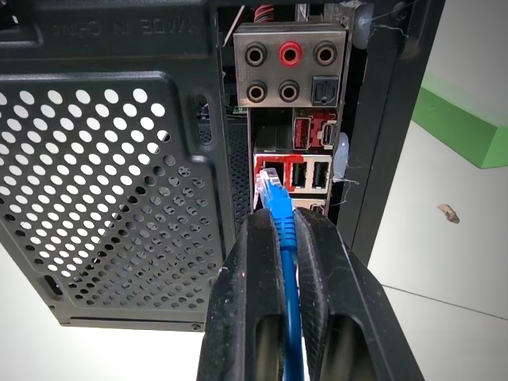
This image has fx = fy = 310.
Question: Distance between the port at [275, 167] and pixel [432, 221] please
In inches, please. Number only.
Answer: 8

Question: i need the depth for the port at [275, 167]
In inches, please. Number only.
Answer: 5

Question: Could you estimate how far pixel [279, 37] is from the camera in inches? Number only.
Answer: 4

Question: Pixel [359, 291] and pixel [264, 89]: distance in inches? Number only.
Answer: 3

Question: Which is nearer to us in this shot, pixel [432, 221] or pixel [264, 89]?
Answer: pixel [264, 89]

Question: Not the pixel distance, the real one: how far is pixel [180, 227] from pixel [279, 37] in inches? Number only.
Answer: 4

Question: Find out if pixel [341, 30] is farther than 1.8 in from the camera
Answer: yes

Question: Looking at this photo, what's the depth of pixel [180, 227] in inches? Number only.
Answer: 6

